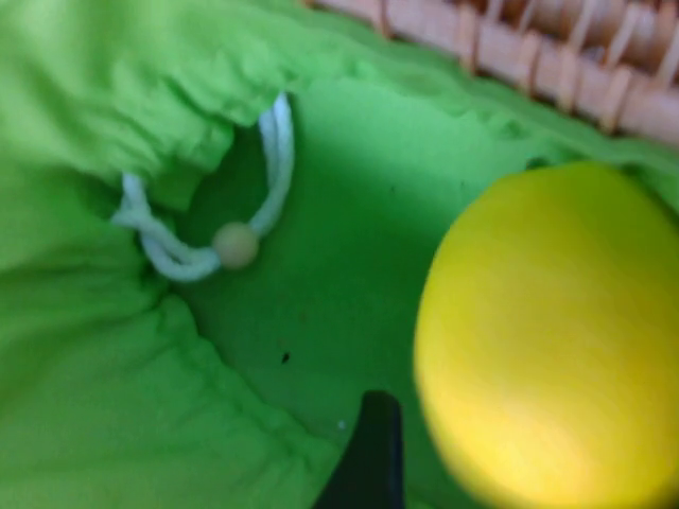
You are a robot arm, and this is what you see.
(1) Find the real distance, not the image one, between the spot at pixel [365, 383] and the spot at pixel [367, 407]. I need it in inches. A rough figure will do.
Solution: 3
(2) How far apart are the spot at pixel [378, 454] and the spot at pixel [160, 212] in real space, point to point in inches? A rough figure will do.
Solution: 5
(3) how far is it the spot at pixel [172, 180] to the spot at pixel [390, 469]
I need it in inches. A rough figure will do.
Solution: 5
